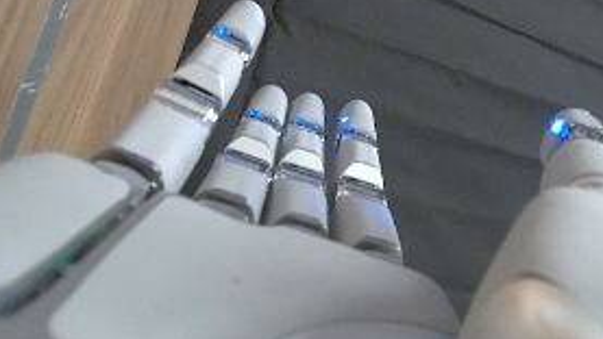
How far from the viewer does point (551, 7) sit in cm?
68.3

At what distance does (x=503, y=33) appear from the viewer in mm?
675

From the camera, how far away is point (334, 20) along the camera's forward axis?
0.635 m

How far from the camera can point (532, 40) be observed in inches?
26.83

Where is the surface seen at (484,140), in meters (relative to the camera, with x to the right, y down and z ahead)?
(0.275, -0.040, 0.684)

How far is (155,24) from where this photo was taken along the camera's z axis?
412mm

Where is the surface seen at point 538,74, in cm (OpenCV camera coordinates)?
(36.9, -13.5, 68.6)

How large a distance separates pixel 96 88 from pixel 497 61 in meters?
0.550

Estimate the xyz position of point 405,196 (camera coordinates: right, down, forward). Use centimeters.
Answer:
(15.1, 3.4, 67.3)

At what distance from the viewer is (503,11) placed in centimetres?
67.4

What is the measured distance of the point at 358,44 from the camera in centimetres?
64.2

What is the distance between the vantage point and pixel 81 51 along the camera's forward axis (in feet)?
1.001

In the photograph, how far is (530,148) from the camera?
69.5cm
